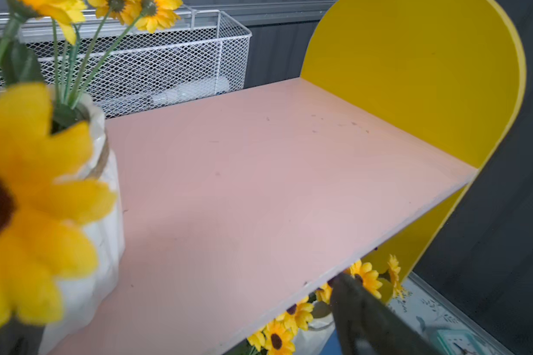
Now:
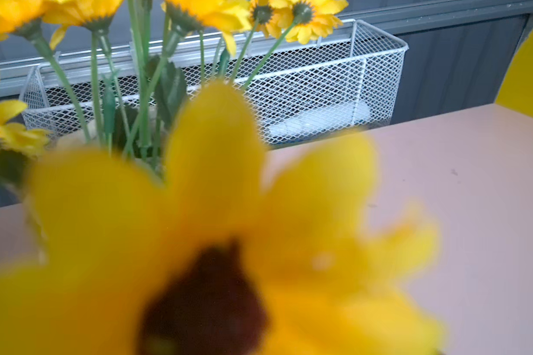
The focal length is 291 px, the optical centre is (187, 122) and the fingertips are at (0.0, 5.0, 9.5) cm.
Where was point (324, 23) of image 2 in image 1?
[167, 16]
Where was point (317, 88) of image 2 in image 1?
[187, 63]
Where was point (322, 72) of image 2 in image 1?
[189, 50]
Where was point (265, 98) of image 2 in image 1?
[148, 71]
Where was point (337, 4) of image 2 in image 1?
[174, 2]
